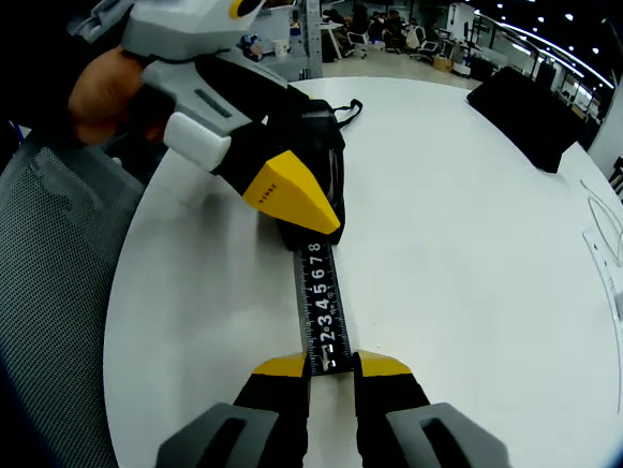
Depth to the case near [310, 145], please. approximately 11.1 cm
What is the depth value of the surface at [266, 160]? approximately 9.5 cm
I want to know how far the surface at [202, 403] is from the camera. approximately 10.4 cm
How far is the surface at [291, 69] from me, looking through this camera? approximately 72.6 cm
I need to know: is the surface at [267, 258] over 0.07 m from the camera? yes
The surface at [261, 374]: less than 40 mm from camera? no
